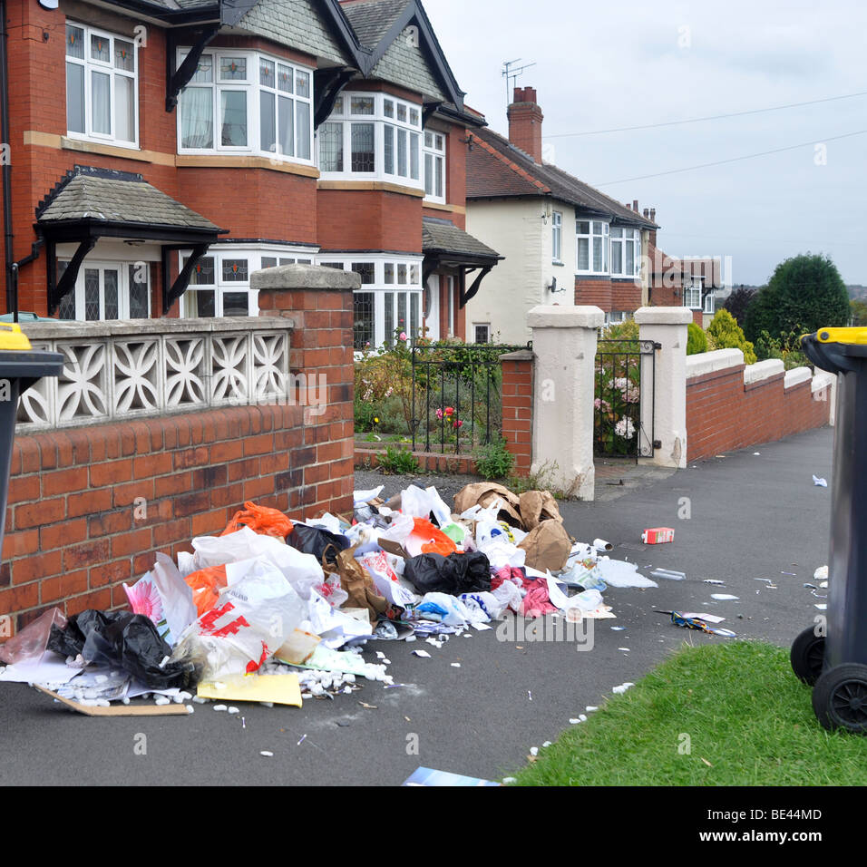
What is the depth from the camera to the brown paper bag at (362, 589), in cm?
568.8
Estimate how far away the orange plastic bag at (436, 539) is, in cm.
675.4
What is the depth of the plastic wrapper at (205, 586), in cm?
530.5
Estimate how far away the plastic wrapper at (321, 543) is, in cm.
608.2
